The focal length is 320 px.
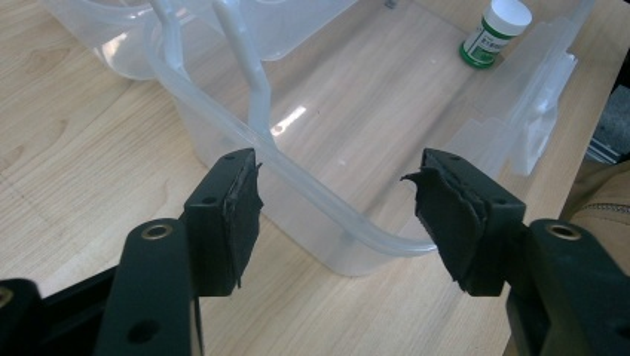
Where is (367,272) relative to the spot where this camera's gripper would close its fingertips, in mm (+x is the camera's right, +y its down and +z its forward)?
(26, 57, 107)

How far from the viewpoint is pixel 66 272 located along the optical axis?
0.20 m

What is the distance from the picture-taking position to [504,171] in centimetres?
28.3

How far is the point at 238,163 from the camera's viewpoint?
0.10 meters

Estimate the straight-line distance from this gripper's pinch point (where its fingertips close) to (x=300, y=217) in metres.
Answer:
0.09

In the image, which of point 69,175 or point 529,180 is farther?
point 529,180

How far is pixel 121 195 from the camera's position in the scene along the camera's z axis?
229 mm

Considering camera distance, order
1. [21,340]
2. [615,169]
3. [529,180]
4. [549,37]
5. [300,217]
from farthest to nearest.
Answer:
[615,169]
[529,180]
[549,37]
[300,217]
[21,340]

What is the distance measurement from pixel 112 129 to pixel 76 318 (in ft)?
0.74

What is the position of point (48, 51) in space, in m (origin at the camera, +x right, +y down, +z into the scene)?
(-0.228, -0.109, 0.274)

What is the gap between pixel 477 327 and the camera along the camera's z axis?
0.22 meters

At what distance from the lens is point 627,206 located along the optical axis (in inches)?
9.37

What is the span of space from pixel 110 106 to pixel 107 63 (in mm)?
34

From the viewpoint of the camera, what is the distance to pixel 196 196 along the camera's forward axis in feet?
0.26

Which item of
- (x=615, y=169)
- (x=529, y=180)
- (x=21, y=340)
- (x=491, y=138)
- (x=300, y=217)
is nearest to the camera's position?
(x=21, y=340)

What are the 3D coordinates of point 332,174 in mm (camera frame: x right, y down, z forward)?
(13, -3, 257)

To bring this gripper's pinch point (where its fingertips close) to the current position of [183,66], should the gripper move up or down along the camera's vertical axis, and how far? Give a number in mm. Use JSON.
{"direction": "up", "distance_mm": 64}

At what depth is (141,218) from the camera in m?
0.22

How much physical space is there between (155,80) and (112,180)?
0.10m

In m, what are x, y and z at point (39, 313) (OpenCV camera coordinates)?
(-0.050, 0.025, 0.059)

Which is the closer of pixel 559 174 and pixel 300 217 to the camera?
pixel 300 217

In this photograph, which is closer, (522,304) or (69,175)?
(522,304)

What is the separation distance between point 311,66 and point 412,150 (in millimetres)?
123

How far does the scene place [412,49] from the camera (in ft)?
1.09

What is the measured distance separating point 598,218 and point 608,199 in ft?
0.07

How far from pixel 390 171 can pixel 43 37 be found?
0.32m

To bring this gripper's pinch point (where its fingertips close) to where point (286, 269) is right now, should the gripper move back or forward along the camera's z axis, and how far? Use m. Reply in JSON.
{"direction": "forward", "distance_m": 0.108}
